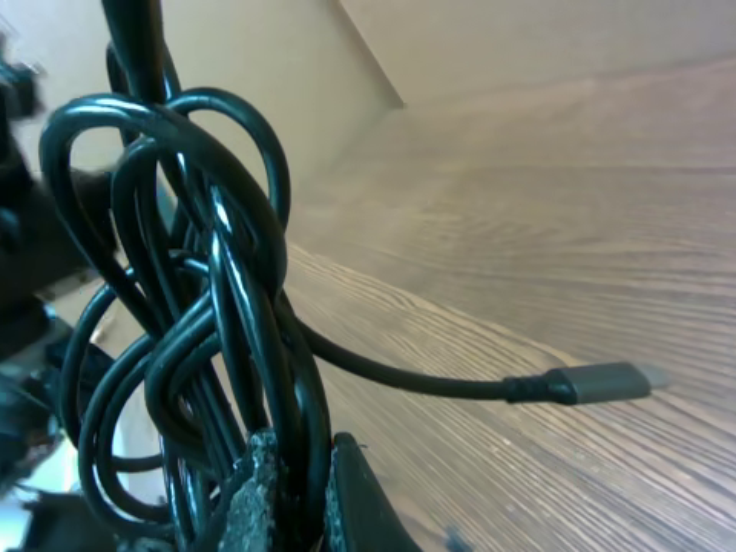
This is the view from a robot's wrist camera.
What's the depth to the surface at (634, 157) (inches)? 20.2 inches.
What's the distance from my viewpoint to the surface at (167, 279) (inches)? 4.1 inches.
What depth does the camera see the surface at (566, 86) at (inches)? 27.1 inches.
